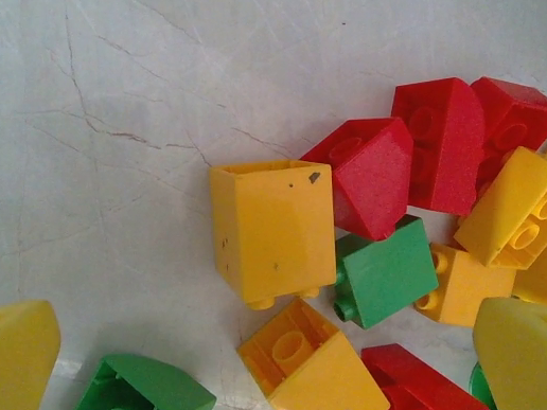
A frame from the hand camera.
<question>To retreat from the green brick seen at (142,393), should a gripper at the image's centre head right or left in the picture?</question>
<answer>right</answer>
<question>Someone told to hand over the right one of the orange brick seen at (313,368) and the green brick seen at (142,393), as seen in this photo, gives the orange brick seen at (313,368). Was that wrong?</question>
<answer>no</answer>
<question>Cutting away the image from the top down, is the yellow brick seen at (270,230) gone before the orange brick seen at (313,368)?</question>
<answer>yes</answer>
